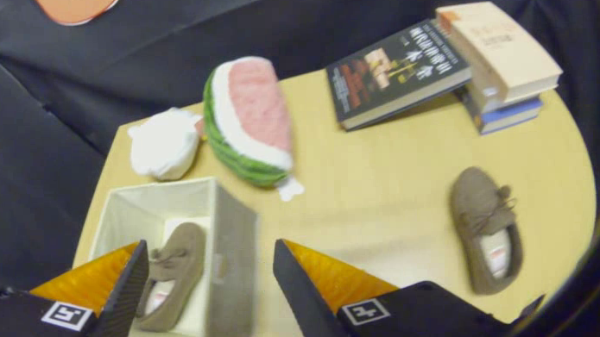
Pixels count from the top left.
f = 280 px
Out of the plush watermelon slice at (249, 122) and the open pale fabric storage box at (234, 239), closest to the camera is the open pale fabric storage box.
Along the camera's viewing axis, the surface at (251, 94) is 18 inches out.
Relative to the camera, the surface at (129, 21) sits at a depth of 20 inches.
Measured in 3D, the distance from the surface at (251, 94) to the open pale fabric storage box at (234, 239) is 11 inches.
